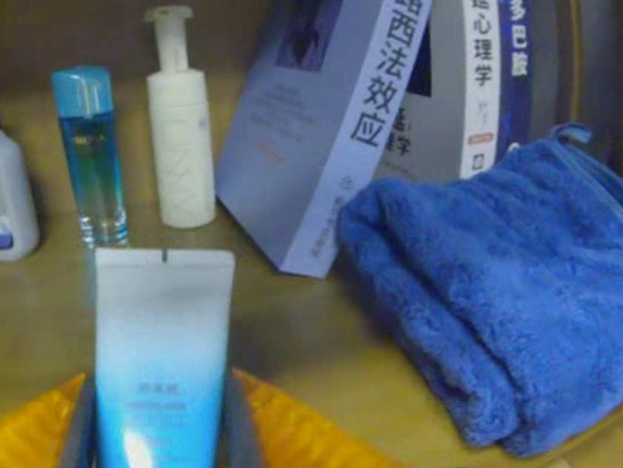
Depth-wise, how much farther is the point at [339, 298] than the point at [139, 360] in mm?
142 millimeters

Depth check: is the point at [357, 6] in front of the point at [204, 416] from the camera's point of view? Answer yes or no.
no

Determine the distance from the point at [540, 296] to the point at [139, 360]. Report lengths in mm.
142 millimeters

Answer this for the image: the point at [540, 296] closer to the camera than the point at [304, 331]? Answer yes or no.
yes

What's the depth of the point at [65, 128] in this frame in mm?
278 millimeters

